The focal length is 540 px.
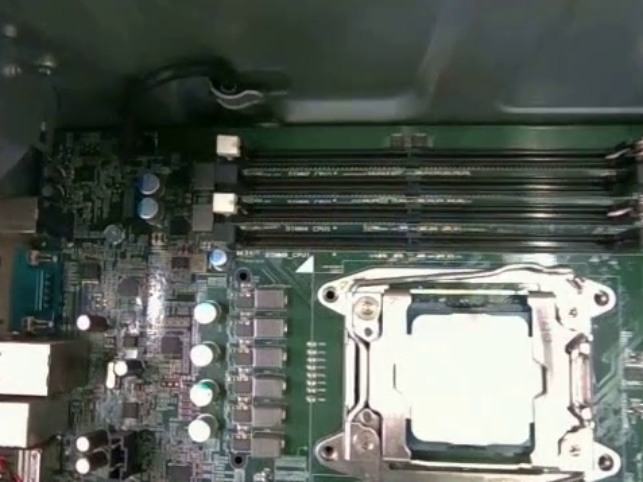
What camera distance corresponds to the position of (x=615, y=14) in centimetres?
13.6

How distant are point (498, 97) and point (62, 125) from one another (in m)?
0.155

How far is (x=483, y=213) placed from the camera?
193 millimetres

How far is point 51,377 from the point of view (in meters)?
0.162

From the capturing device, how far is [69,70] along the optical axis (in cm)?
15.8

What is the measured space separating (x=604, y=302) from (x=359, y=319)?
0.088 metres

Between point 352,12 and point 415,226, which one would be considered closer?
point 352,12

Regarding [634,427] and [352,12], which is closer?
[352,12]

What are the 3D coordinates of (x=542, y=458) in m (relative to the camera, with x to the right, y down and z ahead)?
(0.075, 0.074, 0.181)

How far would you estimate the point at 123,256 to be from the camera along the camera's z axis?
0.618 ft

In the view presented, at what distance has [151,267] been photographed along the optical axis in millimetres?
188

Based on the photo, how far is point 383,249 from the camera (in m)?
0.190

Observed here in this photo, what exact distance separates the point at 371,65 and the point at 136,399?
0.136m

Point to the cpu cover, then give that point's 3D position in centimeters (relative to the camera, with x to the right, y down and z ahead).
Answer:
(368, 349), at (1.6, 3.7, 18.3)

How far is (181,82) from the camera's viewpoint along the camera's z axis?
16.9cm

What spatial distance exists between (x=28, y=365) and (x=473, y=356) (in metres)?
0.146

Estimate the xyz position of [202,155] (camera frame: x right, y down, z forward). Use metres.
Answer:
(-0.043, -0.031, 0.194)
